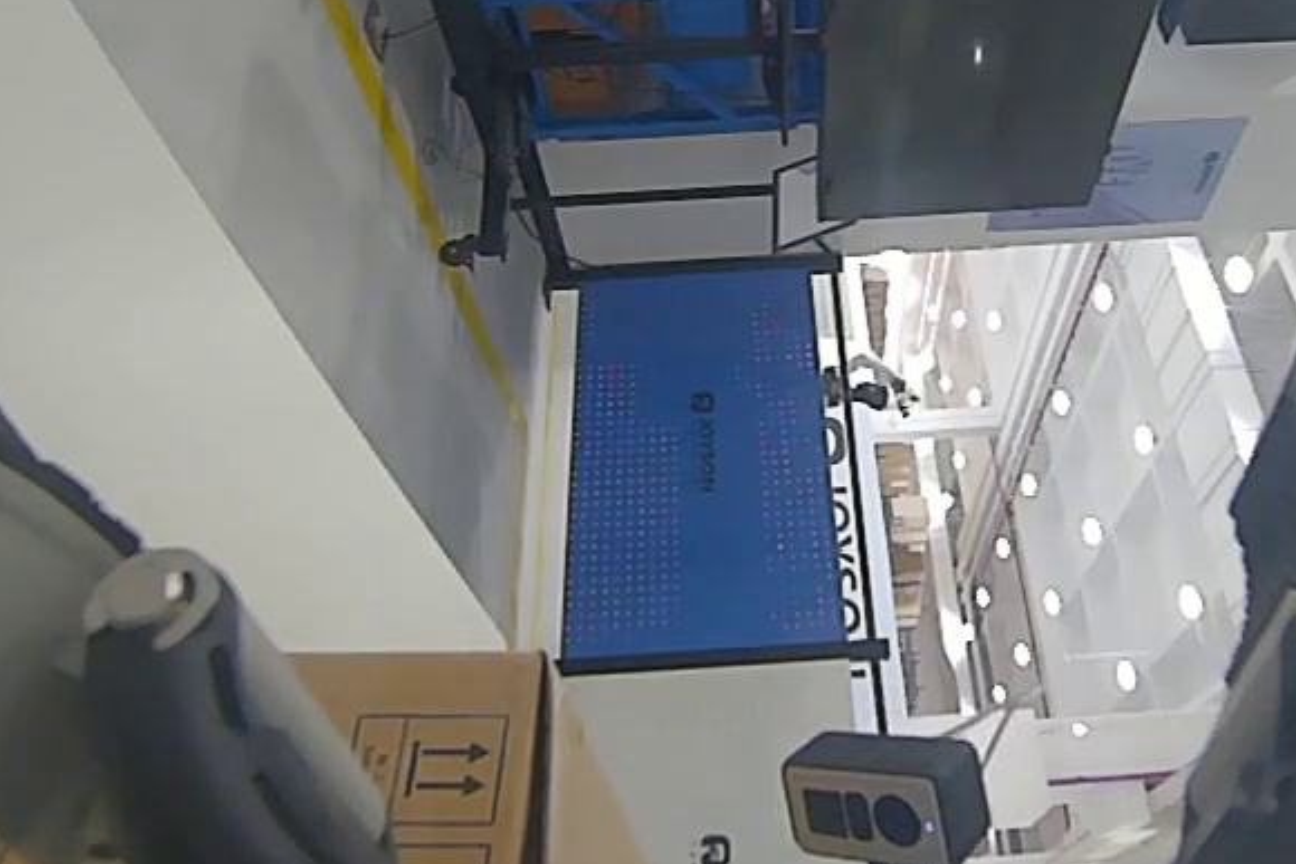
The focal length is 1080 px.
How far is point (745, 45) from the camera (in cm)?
282.3
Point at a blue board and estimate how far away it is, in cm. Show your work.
Position in the image: (704, 545)
Opposite edges: (570, 479), (826, 456)
Apparent span = sqrt((826 - 570)**2 + (479 - 456)**2) = 257 px
Physical span ~ 86.2 cm
Depth = focal length * physical span / apparent span = 1080 * 86.2 / 257 = 362.2 cm
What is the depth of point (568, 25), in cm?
308.2
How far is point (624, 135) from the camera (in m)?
3.452
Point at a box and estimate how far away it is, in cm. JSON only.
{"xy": [526, 816], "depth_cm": 29.9}
